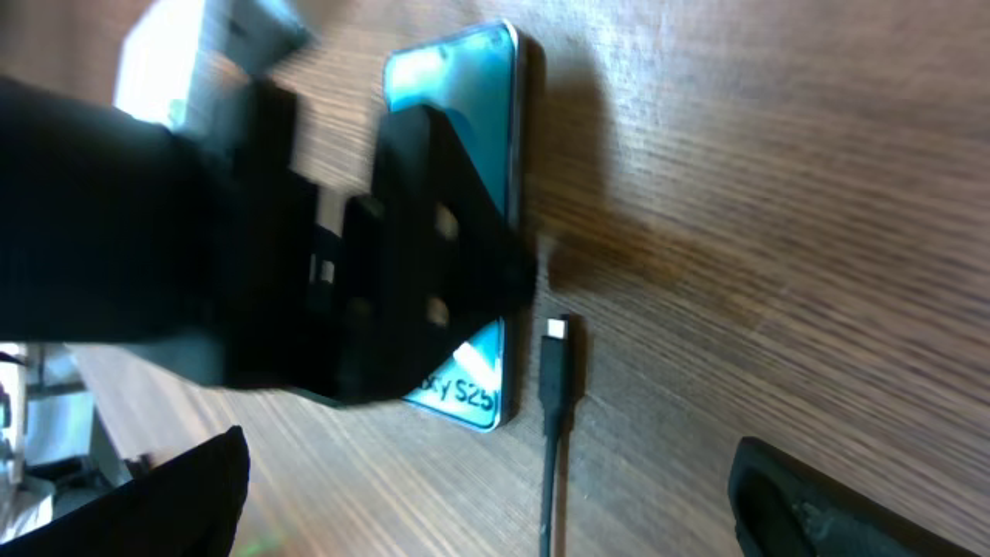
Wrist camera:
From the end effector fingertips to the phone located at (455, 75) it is 14.4cm.
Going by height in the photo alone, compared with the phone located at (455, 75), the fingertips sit lower.
